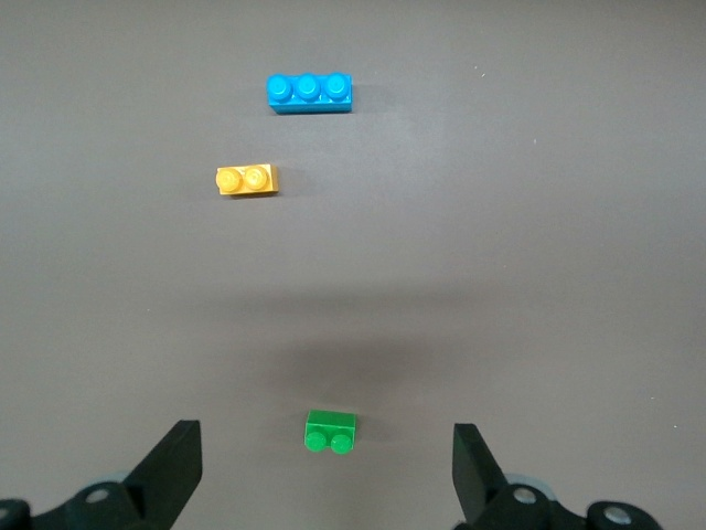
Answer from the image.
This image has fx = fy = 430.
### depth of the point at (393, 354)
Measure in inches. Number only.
22.4

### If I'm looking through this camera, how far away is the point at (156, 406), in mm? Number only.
583

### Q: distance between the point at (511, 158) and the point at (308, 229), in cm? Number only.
26.8

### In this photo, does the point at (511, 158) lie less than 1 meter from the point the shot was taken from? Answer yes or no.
yes

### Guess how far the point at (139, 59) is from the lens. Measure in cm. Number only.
51.1

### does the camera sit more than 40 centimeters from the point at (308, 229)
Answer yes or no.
yes

